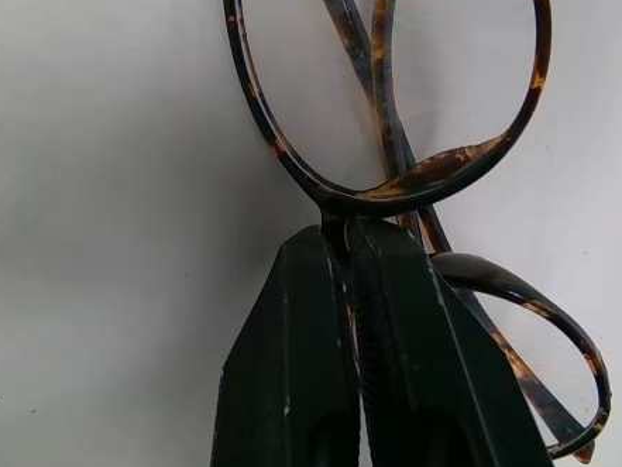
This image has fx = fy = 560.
Tell me how far into the scene the point at 224,78 sits, measured from the camera. Report lengths in centimeters. Answer in JSON.
Answer: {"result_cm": 9.0}
How much distance separates the camera from the point at 351,26? Report lengths in centimeters. Answer in JSON.
Answer: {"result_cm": 10.3}
Checking: how far is the point at 55,251 from my camera right now? Report lengths in centimeters. Answer in JSON.
Answer: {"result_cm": 8.0}
What's the distance to the point at 374,26 from the camera position? Report lengths in centimeters. Answer in JSON.
Answer: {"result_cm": 10.5}
Give me the range from the camera to the point at 299,88. Report lengths in centimeters. Answer in JSON.
Answer: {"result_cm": 9.8}
Camera distance of the point at 76,126? Report lengths in centimeters. Answer in JSON.
Answer: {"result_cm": 7.9}
Quick one: depth of the point at 167,361? Report lengths in centimeters. Answer in JSON.
Answer: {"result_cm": 9.3}
How far are the point at 374,26 and the point at 55,251 from each other? Report lengths in centimeters. Answer in JSON.
Answer: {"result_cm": 7.0}
